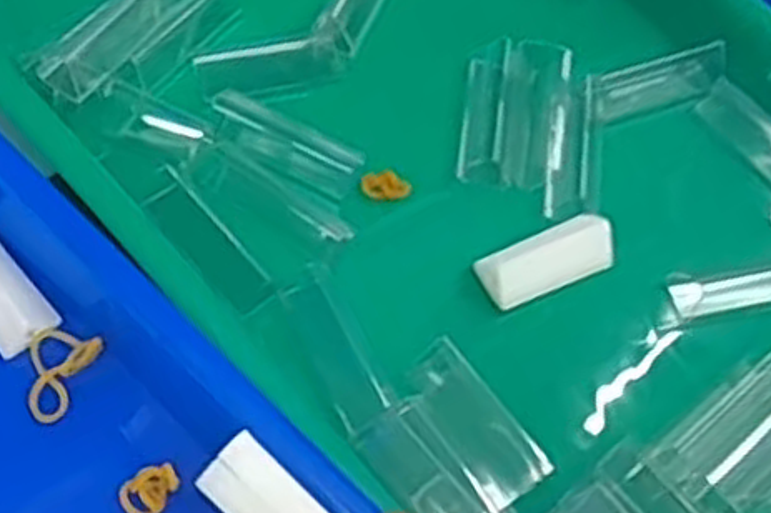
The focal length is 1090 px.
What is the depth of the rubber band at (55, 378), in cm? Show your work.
Edges: (95, 336), (41, 425)
True size ≈ 3.2 cm
Apparent size = √((95 − 41)² + (425 − 336)²) = 104 px
Distance from the camera = focal length × true size / apparent size = 1090 × 3.2 / 104 = 33.5 cm
